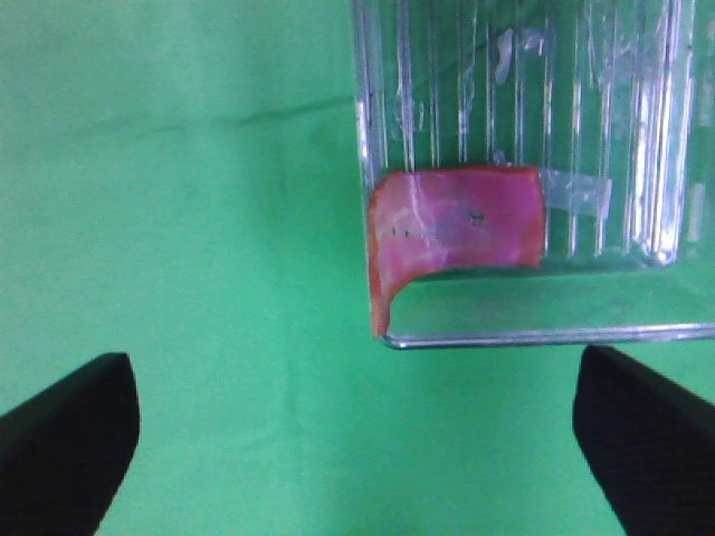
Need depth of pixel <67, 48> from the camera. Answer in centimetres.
22 centimetres
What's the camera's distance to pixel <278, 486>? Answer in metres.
0.27 metres
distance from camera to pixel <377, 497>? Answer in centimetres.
27 centimetres
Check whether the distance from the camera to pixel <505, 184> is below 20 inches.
yes
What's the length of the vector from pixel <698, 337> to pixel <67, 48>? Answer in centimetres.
26 centimetres
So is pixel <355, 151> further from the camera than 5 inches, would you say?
yes
